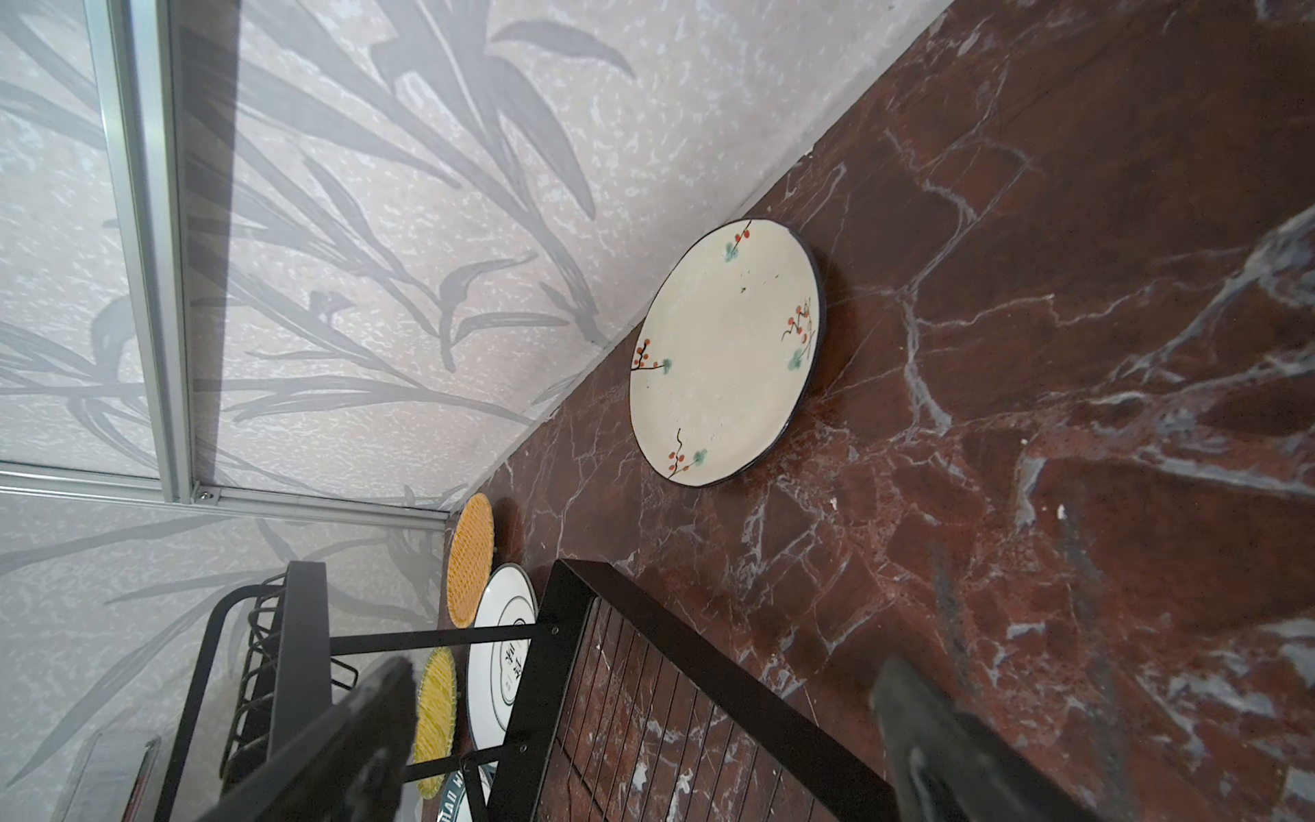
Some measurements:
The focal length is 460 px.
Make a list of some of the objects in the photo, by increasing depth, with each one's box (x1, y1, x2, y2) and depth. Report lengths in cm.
1. white floral plate: [630, 219, 824, 486], 36.7 cm
2. white plate: [466, 563, 537, 748], 57.8 cm
3. yellow woven coaster: [447, 494, 494, 628], 71.2 cm

